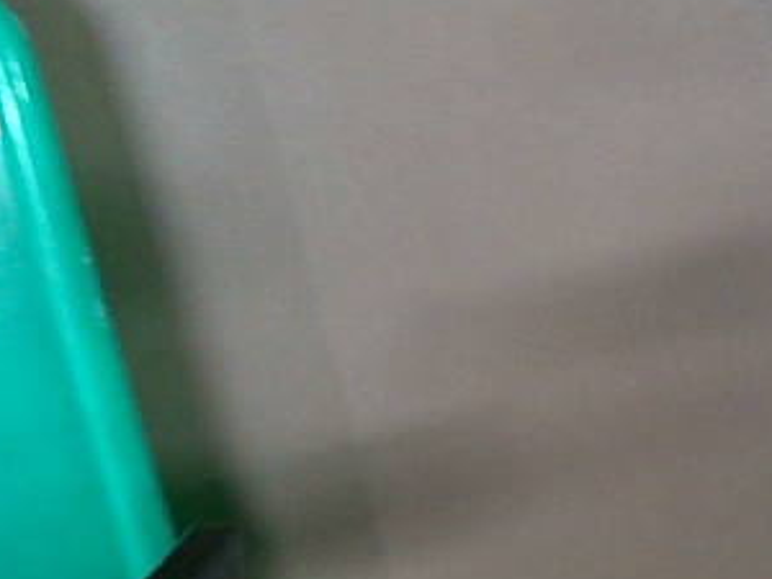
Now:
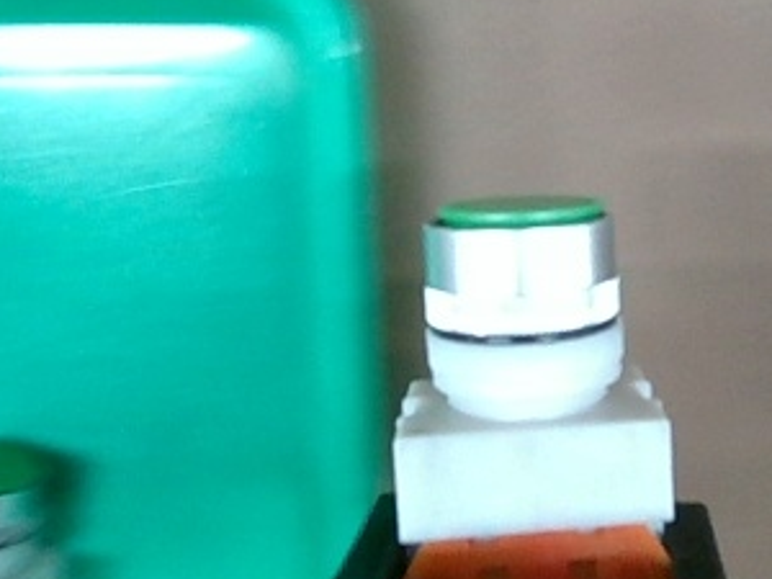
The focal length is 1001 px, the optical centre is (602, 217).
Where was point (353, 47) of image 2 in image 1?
[20, 51]
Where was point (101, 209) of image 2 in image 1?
out of view
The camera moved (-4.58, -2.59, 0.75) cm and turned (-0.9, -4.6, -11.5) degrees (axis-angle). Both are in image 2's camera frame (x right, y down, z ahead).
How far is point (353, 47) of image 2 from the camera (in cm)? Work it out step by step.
In image 1: (20, 51)
Lens distortion: small
With the camera's turn undone = (20, 51) rotated by (0.9, 4.6, 11.5) degrees = (165, -59)
Parallax in x = 165 − 353 = -188 px
Pixels from centre = 165 − 602 = -437 px
Depth = (focal length × move right − pixels from centre × move ahead) ÷ parallax = (1001 × (-4.58) − (-437) × 0.75) ÷ (-188) = (-4584.58 − (-327.75)) ÷ (-188) = -4256.83 ÷ (-188) = 22.6 cm
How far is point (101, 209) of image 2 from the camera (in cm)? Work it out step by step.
In image 1: out of view, so can't triangulate
Depth ≈ 25.1 cm
